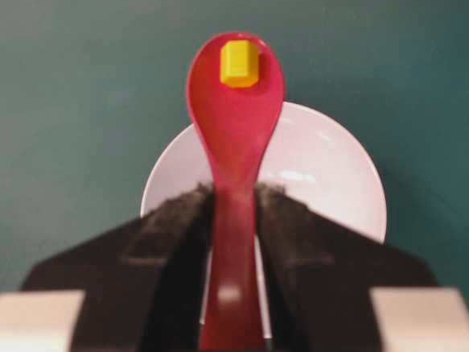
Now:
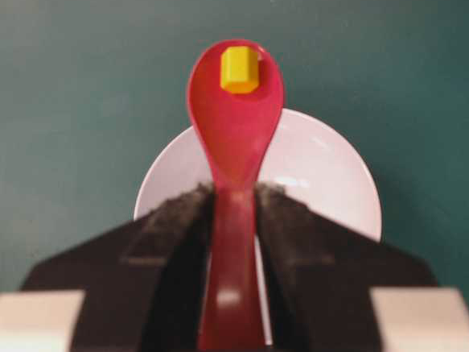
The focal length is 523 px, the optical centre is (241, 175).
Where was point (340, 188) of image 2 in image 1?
[346, 183]
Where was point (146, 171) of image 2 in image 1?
[151, 165]
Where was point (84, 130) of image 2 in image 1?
[89, 123]
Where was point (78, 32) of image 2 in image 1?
[82, 25]
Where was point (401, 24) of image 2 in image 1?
[408, 17]
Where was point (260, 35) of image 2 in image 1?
[265, 28]
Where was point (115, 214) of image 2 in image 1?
[120, 208]
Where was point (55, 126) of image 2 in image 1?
[60, 120]
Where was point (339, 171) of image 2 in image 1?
[344, 166]
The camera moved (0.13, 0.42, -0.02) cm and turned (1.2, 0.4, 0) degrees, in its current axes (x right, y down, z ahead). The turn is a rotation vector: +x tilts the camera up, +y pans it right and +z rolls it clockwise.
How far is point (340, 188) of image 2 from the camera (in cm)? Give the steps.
Same point in image 1: (346, 183)
Lens distortion: small
Corrected for the turn = (346, 183) rotated by (-1.2, -0.4, 0) degrees = (342, 194)
Shift in y = 194 - 188 = 6 px, too small to triangulate
Depth ~ 35.2 cm
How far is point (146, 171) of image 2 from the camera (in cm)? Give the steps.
Same point in image 1: (151, 165)
Lens distortion: small
Corrected for the turn = (151, 165) rotated by (-1.2, -0.4, 0) degrees = (147, 176)
Shift in y = 176 - 171 = 5 px, too small to triangulate
Depth ~ 41.5 cm
